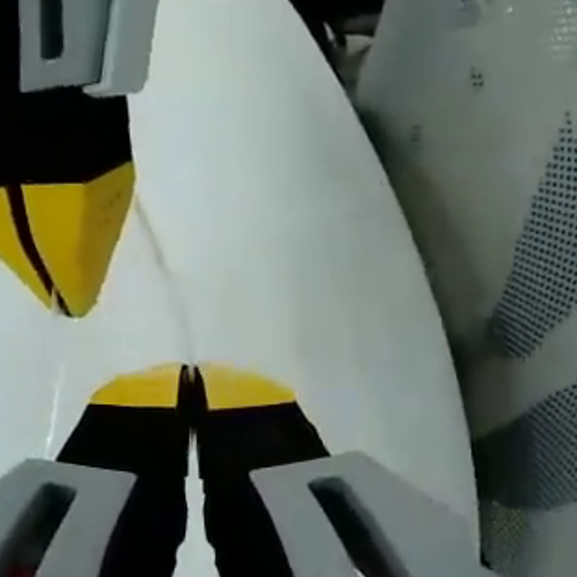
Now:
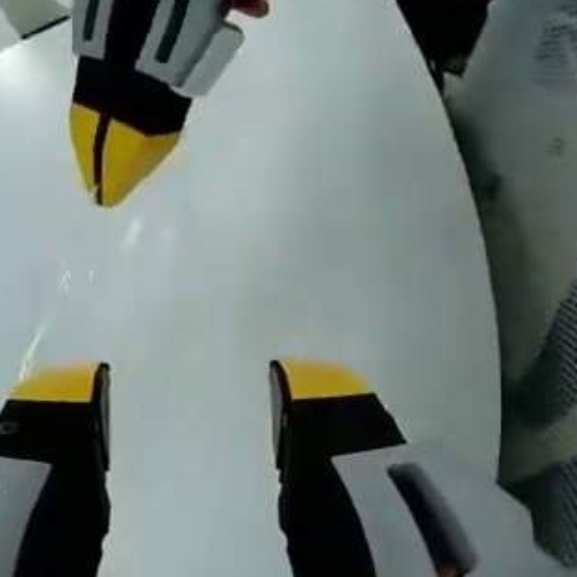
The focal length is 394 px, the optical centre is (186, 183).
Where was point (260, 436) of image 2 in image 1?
hidden
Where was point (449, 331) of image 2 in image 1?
[398, 350]
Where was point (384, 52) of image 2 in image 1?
[277, 46]
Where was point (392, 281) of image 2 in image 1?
[327, 310]
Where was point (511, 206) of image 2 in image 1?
[442, 200]
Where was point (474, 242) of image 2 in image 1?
[408, 248]
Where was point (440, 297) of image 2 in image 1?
[382, 317]
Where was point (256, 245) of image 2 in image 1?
[178, 297]
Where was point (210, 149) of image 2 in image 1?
hidden
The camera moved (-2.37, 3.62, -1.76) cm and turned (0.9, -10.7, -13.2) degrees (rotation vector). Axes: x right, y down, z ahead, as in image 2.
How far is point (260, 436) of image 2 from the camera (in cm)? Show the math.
Match in image 1: hidden, so can't triangulate
Depth by eye: about 17.0 cm
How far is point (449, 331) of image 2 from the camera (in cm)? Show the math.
Match in image 1: (398, 350)
Lens distortion: too large to triangulate
Depth by eye: about 16.3 cm
